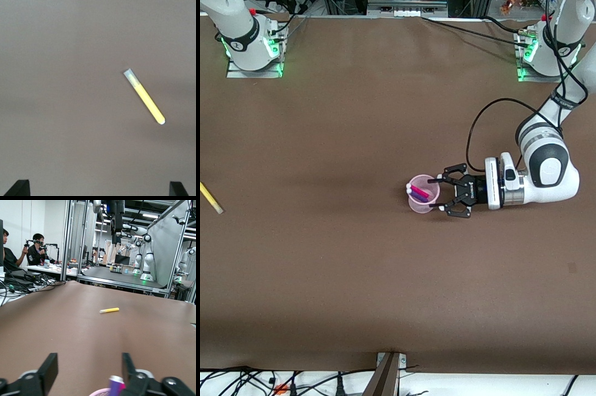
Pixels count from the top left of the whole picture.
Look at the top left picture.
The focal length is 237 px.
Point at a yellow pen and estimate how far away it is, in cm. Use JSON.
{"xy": [145, 97], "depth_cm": 47.5}
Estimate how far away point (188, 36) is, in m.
0.443
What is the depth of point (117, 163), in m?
0.525
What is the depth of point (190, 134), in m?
0.504
